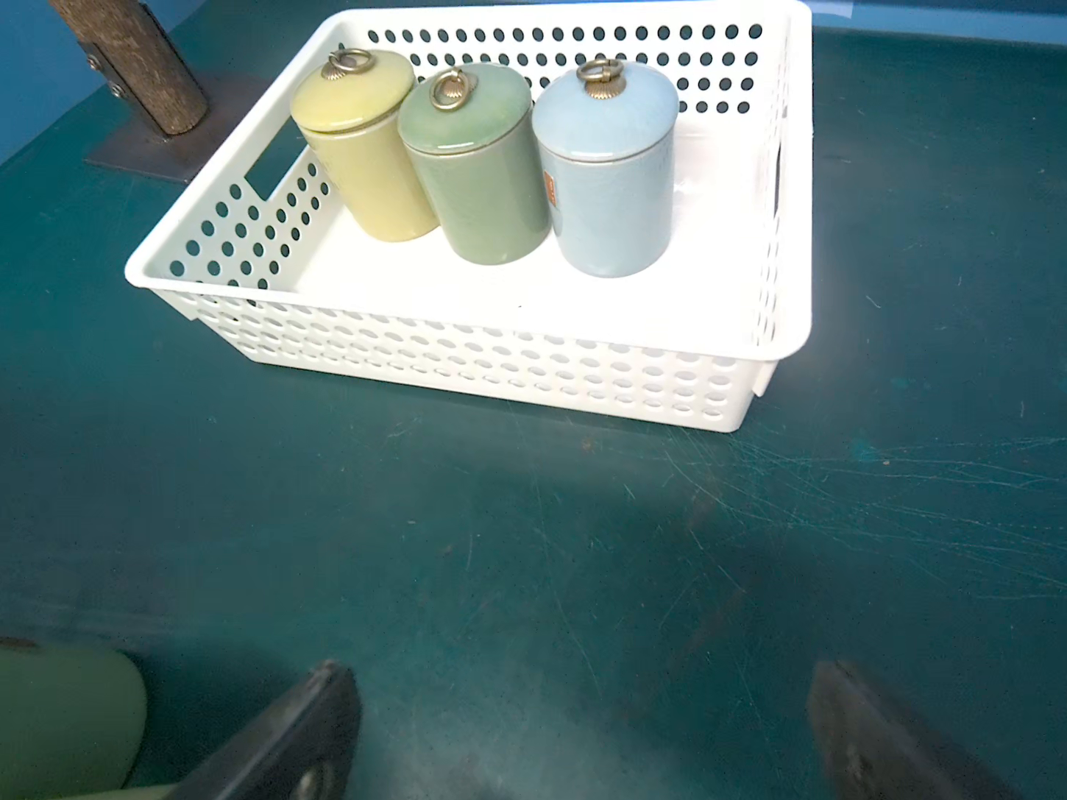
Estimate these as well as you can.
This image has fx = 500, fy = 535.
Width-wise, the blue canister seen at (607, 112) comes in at 0.077 m.
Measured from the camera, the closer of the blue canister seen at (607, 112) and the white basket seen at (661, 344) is the white basket.
